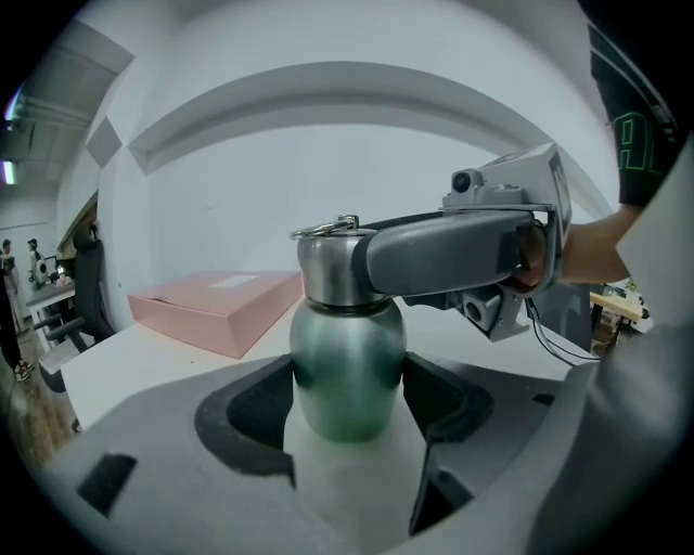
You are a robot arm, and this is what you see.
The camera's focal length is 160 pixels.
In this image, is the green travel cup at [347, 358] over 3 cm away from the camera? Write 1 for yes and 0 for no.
1

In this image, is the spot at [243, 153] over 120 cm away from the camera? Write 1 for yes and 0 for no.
0

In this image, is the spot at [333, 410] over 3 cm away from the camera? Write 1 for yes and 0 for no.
1

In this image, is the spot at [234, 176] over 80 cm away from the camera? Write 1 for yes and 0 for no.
0

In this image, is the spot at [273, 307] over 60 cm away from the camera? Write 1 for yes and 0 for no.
0

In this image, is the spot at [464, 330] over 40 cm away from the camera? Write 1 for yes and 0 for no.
0

